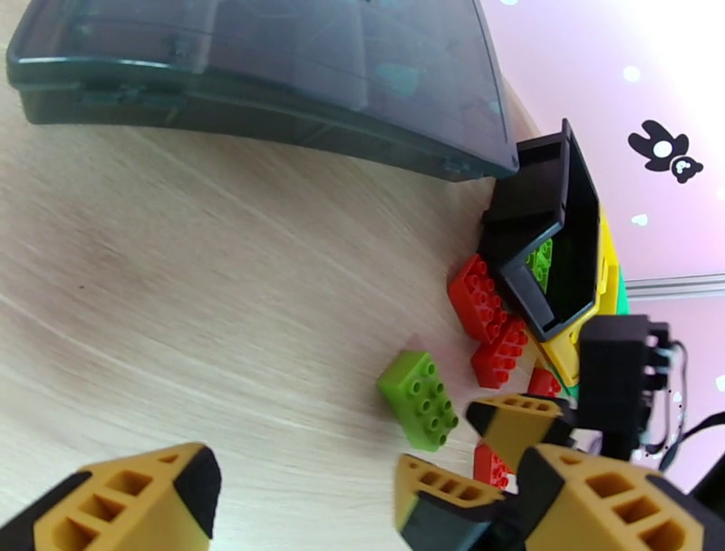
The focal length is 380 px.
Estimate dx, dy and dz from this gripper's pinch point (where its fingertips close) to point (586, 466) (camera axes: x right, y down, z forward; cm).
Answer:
(5.2, -0.4, -1.8)

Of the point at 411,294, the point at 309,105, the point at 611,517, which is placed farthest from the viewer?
the point at 411,294

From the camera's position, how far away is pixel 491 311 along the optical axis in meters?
0.277

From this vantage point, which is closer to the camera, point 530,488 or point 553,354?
point 530,488

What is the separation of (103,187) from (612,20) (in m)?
0.471

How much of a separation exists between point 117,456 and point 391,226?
203mm

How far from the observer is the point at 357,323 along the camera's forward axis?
8.54 inches

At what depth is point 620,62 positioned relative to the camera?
304 millimetres

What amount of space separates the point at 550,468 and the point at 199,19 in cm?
17.4

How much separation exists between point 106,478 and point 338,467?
15.8 cm

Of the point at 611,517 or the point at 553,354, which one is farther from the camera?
the point at 553,354

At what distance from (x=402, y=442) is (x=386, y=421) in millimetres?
24

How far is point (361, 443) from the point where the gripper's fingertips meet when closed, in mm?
132

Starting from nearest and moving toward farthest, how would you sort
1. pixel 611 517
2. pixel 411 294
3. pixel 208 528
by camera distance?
pixel 611 517 < pixel 208 528 < pixel 411 294

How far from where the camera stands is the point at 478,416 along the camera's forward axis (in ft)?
0.765

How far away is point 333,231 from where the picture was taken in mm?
209

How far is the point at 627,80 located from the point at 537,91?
0.420 ft

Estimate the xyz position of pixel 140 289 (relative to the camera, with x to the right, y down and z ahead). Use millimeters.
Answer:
(-94, 3, 138)

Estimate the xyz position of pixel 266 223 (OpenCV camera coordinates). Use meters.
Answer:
(-0.048, -0.029, 0.181)

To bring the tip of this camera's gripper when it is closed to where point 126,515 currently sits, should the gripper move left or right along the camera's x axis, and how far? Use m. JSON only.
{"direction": "left", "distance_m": 0.050}

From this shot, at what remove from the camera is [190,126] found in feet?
0.486

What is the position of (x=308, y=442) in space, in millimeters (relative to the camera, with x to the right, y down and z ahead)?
(-30, 85, 189)

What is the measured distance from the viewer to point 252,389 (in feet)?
0.559

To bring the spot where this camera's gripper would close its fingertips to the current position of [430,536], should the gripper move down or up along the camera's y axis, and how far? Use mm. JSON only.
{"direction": "down", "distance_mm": 70}

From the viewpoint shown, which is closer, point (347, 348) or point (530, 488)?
point (530, 488)

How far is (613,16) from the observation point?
0.831ft

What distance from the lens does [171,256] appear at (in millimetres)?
149
